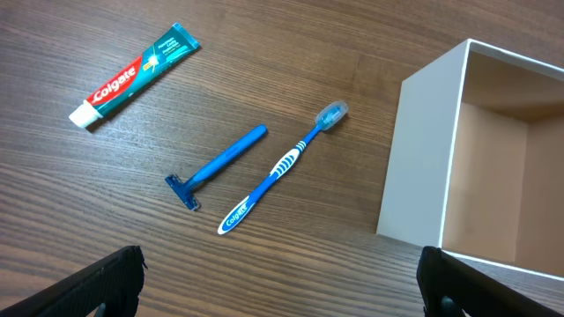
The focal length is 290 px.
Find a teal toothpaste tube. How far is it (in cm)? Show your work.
Pixel: (177, 44)
Edge pixels: (79, 126), (188, 33)
Apparent size = √((188 - 79)² + (126 - 33)²) = 143 px
Actual size ≈ 14.1 cm
Depth = focal length · actual size / apparent size = 290 · 14.1 / 143 = 28.6 cm
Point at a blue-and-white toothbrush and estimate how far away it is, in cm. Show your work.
Pixel: (333, 113)
Edge pixels: (218, 230), (343, 101)
Apparent size = √((343 - 218)² + (230 - 101)²) = 180 px
Actual size ≈ 18.6 cm
Depth = focal length · actual size / apparent size = 290 · 18.6 / 180 = 30.0 cm
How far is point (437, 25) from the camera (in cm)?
36.3
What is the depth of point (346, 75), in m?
0.33
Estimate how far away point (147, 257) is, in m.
0.28
